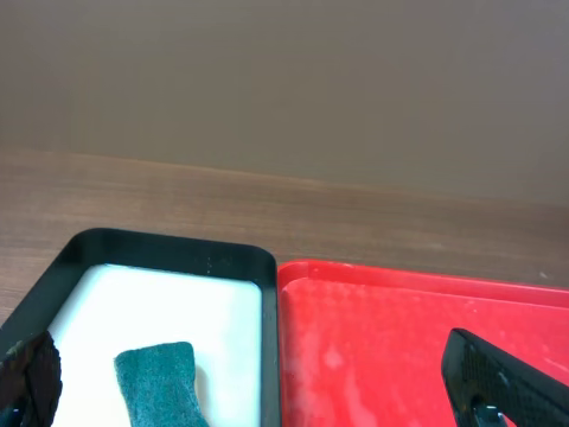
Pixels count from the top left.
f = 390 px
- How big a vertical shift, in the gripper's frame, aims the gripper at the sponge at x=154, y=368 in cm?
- down by 12.5cm
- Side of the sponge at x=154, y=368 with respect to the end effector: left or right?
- left
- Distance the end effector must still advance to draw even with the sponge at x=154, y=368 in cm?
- ~10.7cm
